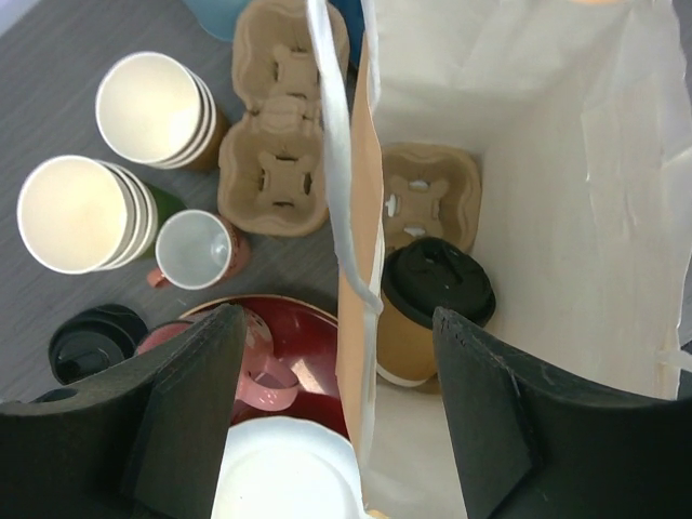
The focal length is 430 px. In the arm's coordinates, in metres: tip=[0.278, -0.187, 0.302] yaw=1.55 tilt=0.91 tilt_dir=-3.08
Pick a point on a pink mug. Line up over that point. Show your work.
Pink mug: at (267, 397)
Spot straight below the gripper: (371, 286)
Offset right in the picture ≈ -0.077 m
Offset up in the picture ≈ -0.084 m
Picture right, in the arm's axes = (cos(yaw), sin(yaw)) = (cos(1.55), sin(1.55)) = (0.021, 1.000)
Picture up, in the arm's axes = (-sin(yaw), cos(yaw)) = (-1.000, 0.021)
Move = offset right × picture right + offset up × picture up = -0.077 × (0.021, 1.000) + (-0.084) × (-1.000, 0.021) = (0.082, -0.079) m
Goal = tip + move = (0.278, -0.187) + (0.082, -0.079) = (0.360, -0.266) m
Length of the move = √(0.082² + (-0.079)²) = 0.114 m
Lined up to begin with (within 0.02 m)? 0.114 ≥ 0.02, so no
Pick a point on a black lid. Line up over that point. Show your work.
Black lid: at (102, 335)
Spot straight below the gripper: (371, 286)
Offset right in the picture ≈ -0.263 m
Offset up in the picture ≈ -0.047 m
Picture right, in the arm's axes = (cos(yaw), sin(yaw)) = (cos(1.55), sin(1.55)) = (0.021, 1.000)
Picture up, in the arm's axes = (-sin(yaw), cos(yaw)) = (-1.000, 0.021)
Move = offset right × picture right + offset up × picture up = -0.263 × (0.021, 1.000) + (-0.047) × (-1.000, 0.021) = (0.041, -0.264) m
Goal = tip + move = (0.278, -0.187) + (0.041, -0.264) = (0.319, -0.451) m
Length of the move = √(0.041² + (-0.264)²) = 0.267 m
Lined up to begin with (within 0.02 m)? 0.267 ≥ 0.02, so no
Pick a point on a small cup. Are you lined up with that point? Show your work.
Small cup: at (200, 249)
Spot straight below the gripper: (371, 286)
Offset right in the picture ≈ -0.166 m
Offset up in the picture ≈ 0.038 m
Picture right, in the arm's axes = (cos(yaw), sin(yaw)) = (cos(1.55), sin(1.55)) = (0.021, 1.000)
Picture up, in the arm's axes = (-sin(yaw), cos(yaw)) = (-1.000, 0.021)
Move = offset right × picture right + offset up × picture up = -0.166 × (0.021, 1.000) + 0.038 × (-1.000, 0.021) = (-0.041, -0.165) m
Goal = tip + move = (0.278, -0.187) + (-0.041, -0.165) = (0.237, -0.352) m
Length of the move = √((-0.041)² + (-0.165)²) = 0.170 m
Lined up (within 0.02 m)? 0.170 ≥ 0.02, so no
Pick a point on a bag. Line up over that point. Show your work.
Bag: at (563, 94)
Spot straight below the gripper: (371, 286)
Offset right in the picture ≈ 0.114 m
Offset up in the picture ≈ 0.110 m
Picture right, in the arm's axes = (cos(yaw), sin(yaw)) = (cos(1.55), sin(1.55)) = (0.021, 1.000)
Picture up, in the arm's axes = (-sin(yaw), cos(yaw)) = (-1.000, 0.021)
Move = offset right × picture right + offset up × picture up = 0.114 × (0.021, 1.000) + 0.110 × (-1.000, 0.021) = (-0.108, 0.116) m
Goal = tip + move = (0.278, -0.187) + (-0.108, 0.116) = (0.170, -0.071) m
Length of the move = √((-0.108)² + 0.116²) = 0.158 m
Lined up to begin with (within 0.02 m)? 0.158 ≥ 0.02, so no
